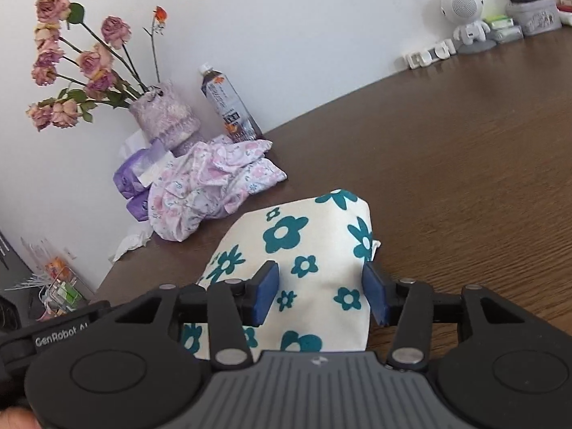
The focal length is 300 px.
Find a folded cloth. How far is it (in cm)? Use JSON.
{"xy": [305, 257], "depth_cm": 14.7}
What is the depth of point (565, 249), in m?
0.137
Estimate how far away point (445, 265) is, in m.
0.182
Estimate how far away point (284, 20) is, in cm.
55.4
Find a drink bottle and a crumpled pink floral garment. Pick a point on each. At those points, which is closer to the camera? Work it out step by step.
Drink bottle: at (230, 104), depth: about 61.6 cm
Crumpled pink floral garment: at (212, 185), depth: about 40.3 cm
Comparison: 40.3 < 61.6
Closer: crumpled pink floral garment
